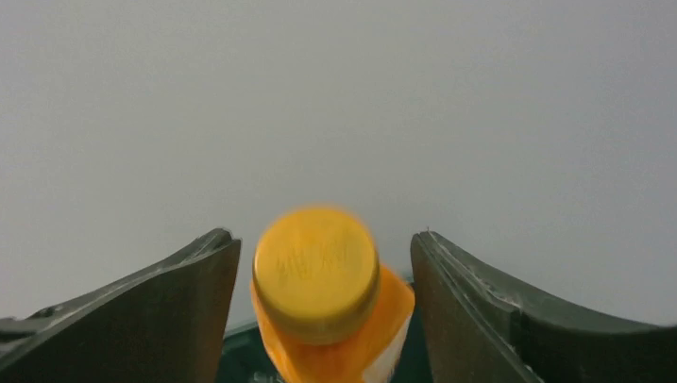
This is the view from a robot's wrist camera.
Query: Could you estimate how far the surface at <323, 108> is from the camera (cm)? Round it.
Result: 37
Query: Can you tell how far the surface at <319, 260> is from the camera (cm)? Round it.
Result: 13
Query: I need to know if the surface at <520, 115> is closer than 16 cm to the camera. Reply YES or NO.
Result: NO
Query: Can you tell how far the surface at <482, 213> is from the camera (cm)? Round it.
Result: 41
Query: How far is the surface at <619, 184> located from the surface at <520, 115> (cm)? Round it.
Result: 13
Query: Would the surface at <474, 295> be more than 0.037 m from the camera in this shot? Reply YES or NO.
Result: YES
